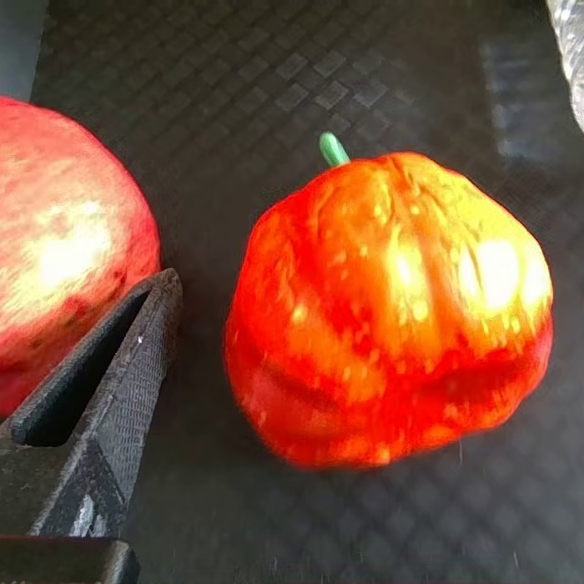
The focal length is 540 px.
What's the glossy red-orange fruit located at (390, 322)'s width?
Answer: roughly 7.0 cm
how far apart the glossy red-orange fruit located at (390, 322) and the dark textured tray located at (208, 84)
Answer: roughly 14.9 cm
For my depth test, please say which of the dark textured tray located at (208, 84) and the glossy red-orange fruit located at (390, 322) is the farther object.
Answer: the dark textured tray
